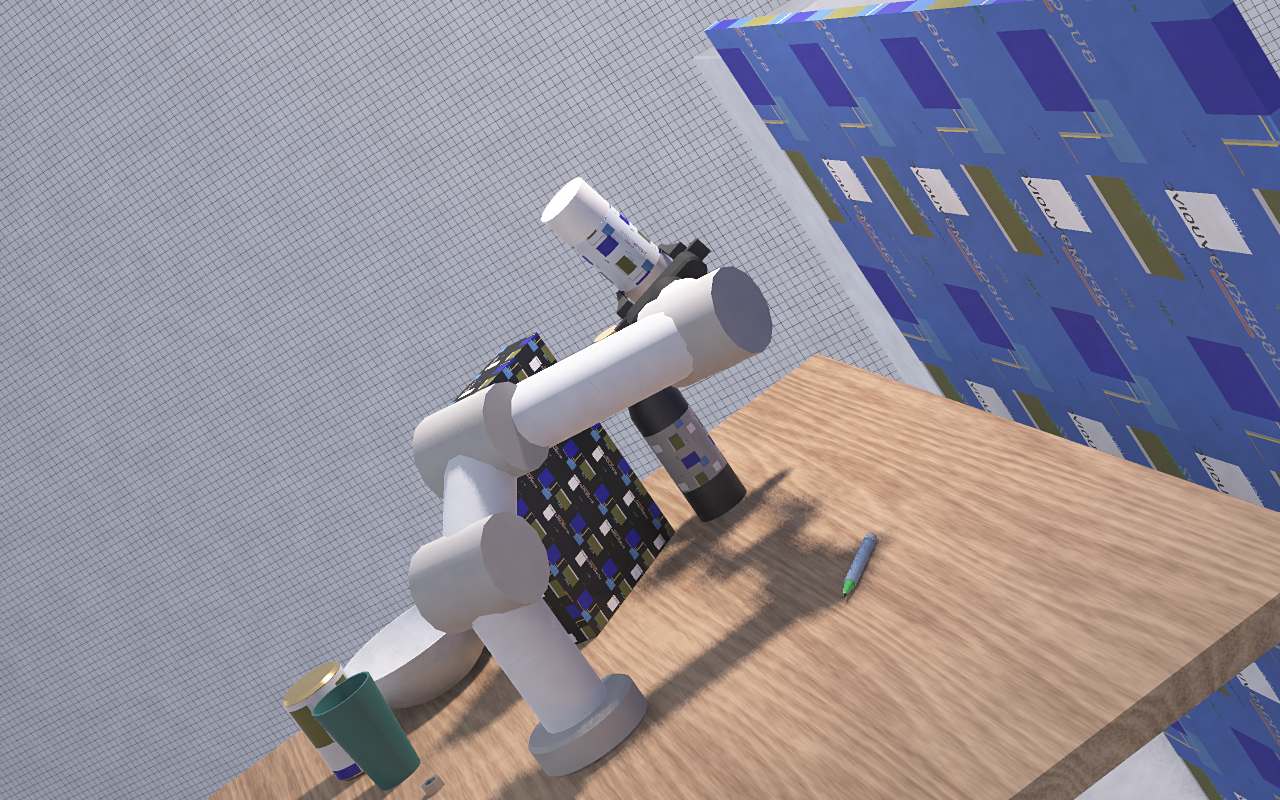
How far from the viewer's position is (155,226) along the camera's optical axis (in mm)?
5513

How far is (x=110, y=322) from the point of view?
5.671m

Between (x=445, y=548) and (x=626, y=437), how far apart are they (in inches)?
119.32

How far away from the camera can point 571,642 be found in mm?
2378

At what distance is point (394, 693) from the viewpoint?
2781 millimetres

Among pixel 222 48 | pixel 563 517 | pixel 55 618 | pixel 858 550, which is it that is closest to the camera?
pixel 858 550

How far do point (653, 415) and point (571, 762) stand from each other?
51.5 cm

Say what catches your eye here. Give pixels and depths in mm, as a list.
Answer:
- bowl [423, 669]: 2766 mm
- marker [859, 562]: 2370 mm

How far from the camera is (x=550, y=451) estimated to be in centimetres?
271.9

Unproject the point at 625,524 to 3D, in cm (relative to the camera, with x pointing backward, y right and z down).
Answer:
(-277.0, -1.6, 13.4)

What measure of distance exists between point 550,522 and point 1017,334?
1.725ft

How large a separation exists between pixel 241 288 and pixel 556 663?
3.288m

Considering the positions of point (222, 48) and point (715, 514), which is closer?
point (715, 514)

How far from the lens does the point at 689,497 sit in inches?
109.81

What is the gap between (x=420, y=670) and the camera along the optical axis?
2765mm

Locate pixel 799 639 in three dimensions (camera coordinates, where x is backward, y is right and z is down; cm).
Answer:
(-231.8, 14.3, 21.5)

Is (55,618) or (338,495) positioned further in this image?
(55,618)

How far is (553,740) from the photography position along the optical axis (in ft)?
7.755
